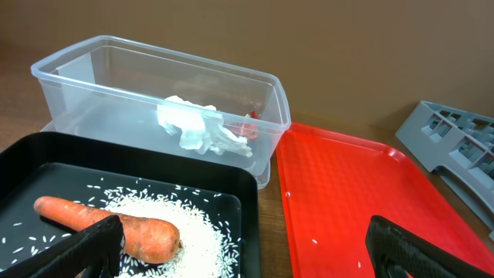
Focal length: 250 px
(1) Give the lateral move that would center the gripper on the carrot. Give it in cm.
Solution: Left: 8.4cm.
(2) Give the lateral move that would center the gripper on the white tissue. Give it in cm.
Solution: Left: 5.2cm.
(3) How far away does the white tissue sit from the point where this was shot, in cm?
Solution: 31.7cm.
